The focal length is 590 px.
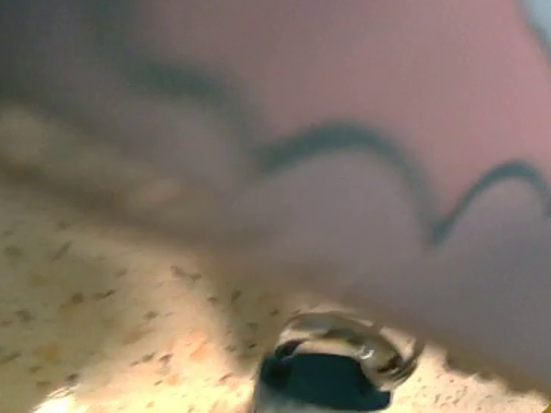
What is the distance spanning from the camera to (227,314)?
0.390 ft

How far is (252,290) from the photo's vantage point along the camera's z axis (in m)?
0.12

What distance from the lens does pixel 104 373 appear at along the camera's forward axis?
103mm

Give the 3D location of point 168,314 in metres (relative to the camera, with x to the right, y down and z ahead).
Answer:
(-0.019, 0.020, 0.110)

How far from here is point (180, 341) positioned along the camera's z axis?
0.11 metres

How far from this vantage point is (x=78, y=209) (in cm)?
9.3

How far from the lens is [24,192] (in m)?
0.09

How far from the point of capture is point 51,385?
9.8 cm

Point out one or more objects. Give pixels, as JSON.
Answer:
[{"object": "padlock", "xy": [325, 379]}]

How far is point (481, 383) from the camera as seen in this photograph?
0.21 metres

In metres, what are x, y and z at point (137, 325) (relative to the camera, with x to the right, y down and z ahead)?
(-0.024, 0.021, 0.106)
